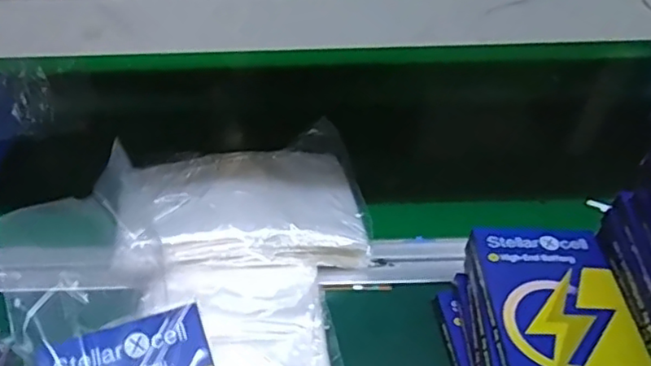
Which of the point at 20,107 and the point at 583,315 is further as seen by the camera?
the point at 20,107

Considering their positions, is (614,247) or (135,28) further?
(614,247)

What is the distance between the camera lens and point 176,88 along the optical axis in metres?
0.604

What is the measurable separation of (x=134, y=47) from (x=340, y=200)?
0.681 feet

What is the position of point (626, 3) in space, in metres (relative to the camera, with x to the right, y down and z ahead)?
(0.165, -0.100, 0.372)

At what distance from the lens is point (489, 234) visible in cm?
41.8

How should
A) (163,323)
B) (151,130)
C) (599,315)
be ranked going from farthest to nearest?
(151,130) → (599,315) → (163,323)

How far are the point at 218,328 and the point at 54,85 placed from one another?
292mm

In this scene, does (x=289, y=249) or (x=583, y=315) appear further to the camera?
(x=289, y=249)

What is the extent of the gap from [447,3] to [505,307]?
0.181m

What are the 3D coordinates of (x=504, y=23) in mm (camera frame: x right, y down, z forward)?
(101, -91, 371)

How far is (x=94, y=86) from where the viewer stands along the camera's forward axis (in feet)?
1.799

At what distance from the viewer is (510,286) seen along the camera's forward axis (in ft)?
1.279

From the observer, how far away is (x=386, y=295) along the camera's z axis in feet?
1.506

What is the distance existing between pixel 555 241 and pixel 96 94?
407 millimetres

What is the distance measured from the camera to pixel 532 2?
14.42 inches

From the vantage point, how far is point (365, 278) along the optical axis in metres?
0.471

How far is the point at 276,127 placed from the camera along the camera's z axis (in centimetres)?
70.8

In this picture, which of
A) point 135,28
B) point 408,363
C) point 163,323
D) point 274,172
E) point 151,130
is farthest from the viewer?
point 151,130

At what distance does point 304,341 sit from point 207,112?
1.093ft

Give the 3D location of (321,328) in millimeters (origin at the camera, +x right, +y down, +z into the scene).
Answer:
(-5, 101, 419)

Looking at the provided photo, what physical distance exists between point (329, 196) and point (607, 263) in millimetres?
194

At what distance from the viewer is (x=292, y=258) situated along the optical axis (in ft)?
1.458
